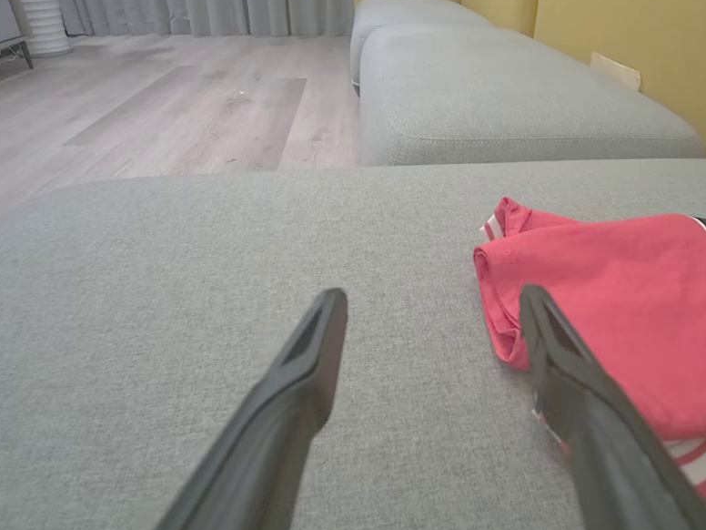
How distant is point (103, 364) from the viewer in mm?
254

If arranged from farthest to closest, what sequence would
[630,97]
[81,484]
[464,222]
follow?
[630,97]
[464,222]
[81,484]

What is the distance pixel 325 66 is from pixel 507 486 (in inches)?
107.57

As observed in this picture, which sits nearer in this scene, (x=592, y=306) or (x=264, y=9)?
(x=592, y=306)

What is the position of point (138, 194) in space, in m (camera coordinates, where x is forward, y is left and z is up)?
(0.438, 0.192, 0.065)

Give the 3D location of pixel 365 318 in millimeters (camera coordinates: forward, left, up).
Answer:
(261, -8, -31)

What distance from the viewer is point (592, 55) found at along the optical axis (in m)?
1.068

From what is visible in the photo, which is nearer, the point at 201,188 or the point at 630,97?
the point at 201,188

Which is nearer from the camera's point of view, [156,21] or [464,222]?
[464,222]

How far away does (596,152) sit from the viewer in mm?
636

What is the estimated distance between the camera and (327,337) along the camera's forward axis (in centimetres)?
9.1

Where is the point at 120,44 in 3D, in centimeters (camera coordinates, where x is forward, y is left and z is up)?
(323.9, 156.2, 150.2)

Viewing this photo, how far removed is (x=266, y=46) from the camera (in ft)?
10.222

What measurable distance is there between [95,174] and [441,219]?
4.467 ft

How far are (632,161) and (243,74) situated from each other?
235.9 centimetres

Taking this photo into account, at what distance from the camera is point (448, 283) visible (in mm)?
280

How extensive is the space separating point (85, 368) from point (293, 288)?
0.376 ft

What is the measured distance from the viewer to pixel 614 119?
0.657 metres

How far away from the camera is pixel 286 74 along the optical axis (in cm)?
244.7

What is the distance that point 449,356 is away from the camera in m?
0.233

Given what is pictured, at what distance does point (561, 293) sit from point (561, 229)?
4.3 centimetres

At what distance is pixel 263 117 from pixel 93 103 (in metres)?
0.779

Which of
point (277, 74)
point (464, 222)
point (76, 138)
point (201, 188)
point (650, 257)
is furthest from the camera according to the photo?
point (277, 74)
